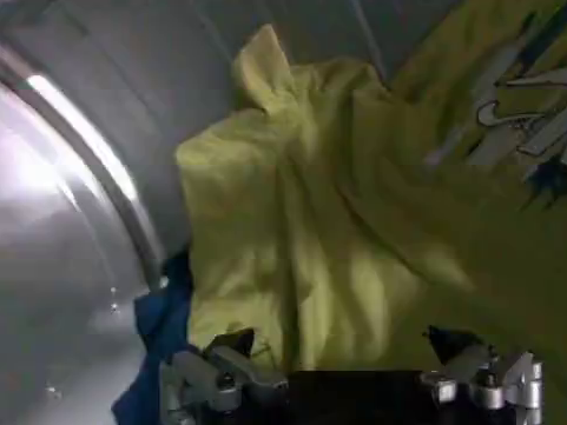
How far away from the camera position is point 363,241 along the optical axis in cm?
39.2

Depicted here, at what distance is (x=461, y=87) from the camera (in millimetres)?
342

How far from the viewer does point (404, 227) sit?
0.365 meters

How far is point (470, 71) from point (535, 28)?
2.29 inches

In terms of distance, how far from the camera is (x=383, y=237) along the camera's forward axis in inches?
14.74

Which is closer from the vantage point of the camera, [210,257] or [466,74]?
[466,74]

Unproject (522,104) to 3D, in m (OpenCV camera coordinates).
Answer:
(0.204, -0.093, 0.314)

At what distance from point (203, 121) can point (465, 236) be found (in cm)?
34.9

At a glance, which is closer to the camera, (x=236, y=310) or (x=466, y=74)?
(x=466, y=74)

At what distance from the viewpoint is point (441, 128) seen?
0.353 m

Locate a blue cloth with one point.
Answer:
[160,336]

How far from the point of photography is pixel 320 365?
405 mm

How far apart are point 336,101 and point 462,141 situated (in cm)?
13.8

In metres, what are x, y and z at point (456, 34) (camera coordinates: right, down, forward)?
(0.160, -0.164, 0.344)

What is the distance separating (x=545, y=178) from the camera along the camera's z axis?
30.3cm

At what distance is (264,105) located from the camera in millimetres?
439

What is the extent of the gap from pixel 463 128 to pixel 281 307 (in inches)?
10.48

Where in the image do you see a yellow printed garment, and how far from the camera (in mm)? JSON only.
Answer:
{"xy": [342, 218], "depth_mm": 404}
